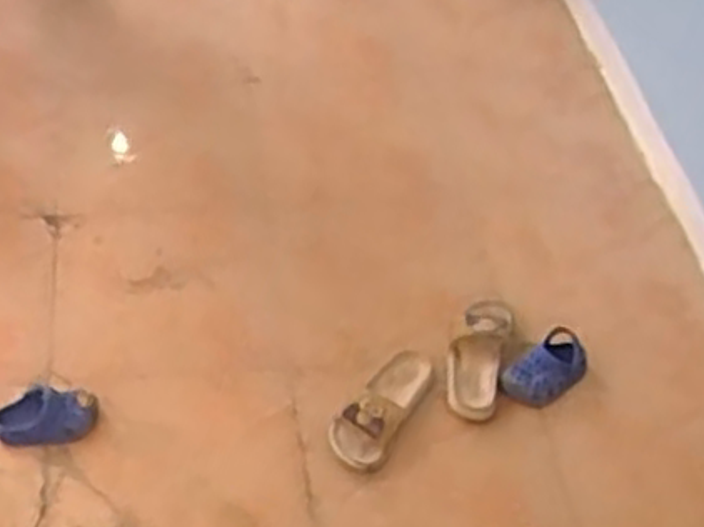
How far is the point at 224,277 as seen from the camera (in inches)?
77.00

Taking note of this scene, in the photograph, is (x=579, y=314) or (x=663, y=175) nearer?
(x=579, y=314)

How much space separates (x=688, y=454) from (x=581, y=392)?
0.626 ft

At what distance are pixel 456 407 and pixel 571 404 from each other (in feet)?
0.65

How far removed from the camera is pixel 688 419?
1.75 m

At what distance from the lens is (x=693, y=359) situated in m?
1.84

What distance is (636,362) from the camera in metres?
1.83

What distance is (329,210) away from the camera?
2055mm

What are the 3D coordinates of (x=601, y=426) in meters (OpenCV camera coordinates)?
(0.405, 0.265, 1.763)

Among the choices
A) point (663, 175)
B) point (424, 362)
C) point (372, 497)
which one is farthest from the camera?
point (663, 175)

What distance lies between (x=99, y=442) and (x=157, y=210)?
559mm

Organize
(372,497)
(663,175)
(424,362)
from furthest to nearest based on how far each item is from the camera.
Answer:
1. (663,175)
2. (424,362)
3. (372,497)

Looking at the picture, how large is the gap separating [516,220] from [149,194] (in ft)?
2.38

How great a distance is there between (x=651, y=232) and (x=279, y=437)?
2.724 ft

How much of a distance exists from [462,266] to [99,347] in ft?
2.21

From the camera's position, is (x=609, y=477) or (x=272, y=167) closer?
(x=609, y=477)

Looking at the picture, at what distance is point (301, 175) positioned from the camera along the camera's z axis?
2.16 meters

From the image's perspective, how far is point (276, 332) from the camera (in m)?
1.88

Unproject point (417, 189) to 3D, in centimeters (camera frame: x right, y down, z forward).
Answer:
(12.9, -14.6, 214.0)

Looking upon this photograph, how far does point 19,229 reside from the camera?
2014mm

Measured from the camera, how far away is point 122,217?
2052 mm

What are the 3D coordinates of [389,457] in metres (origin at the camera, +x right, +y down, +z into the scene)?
(0.059, 0.309, 1.699)
